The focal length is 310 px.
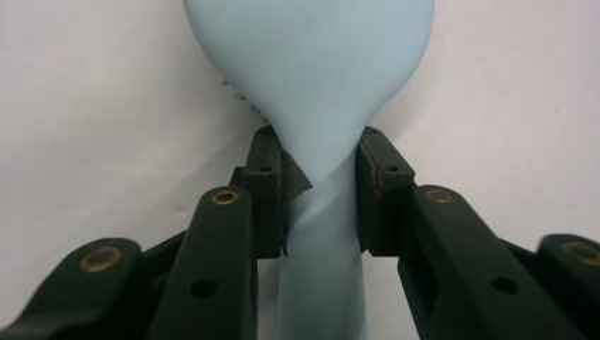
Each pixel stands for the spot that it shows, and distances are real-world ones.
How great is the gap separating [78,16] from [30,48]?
1.9cm

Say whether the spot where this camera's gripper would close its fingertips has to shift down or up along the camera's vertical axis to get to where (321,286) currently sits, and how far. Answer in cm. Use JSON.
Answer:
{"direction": "down", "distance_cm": 3.7}

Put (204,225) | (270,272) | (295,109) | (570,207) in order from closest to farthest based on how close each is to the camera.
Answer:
(204,225) → (295,109) → (270,272) → (570,207)

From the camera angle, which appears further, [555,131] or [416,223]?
[555,131]

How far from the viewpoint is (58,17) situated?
0.108 meters

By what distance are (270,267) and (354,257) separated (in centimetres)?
3.1

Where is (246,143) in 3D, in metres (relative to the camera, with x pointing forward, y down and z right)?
(0.111, -0.010, -0.019)

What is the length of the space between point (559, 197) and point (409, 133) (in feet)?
0.223

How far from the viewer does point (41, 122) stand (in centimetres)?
10.3

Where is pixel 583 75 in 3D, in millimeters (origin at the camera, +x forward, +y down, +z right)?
(131, -41, 122)

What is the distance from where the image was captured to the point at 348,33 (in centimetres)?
7.6

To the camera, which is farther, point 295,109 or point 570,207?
point 570,207

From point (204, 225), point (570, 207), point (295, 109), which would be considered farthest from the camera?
point (570, 207)

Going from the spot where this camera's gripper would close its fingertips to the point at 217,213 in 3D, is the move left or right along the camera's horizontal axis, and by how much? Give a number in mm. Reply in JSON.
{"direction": "left", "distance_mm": 22}

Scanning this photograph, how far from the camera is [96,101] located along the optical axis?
106mm

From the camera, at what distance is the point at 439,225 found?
6.1 cm

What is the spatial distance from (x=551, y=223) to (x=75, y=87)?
0.609 ft

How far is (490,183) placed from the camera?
120 millimetres

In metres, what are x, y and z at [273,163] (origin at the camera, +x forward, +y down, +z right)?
(0.076, -0.002, -0.007)

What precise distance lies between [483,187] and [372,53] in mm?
76

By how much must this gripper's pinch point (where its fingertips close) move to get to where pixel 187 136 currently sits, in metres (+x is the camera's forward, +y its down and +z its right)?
(0.001, -0.007, -0.045)

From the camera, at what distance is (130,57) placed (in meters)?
0.109

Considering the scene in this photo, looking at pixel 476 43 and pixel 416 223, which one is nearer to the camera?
pixel 416 223

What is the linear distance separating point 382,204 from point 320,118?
0.090 ft

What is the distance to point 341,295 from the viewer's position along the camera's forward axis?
85 mm

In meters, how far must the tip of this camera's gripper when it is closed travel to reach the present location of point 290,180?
0.027

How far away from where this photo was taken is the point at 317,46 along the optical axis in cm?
7.6
